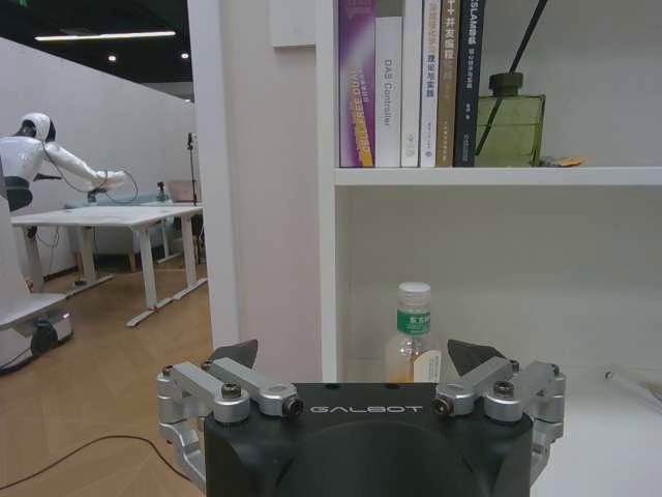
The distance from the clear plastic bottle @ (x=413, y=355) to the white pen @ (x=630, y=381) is 15.8 inches.
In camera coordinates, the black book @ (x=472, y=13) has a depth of 17.4 inches.
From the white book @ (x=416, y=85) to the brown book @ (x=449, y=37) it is 2.4 inches.
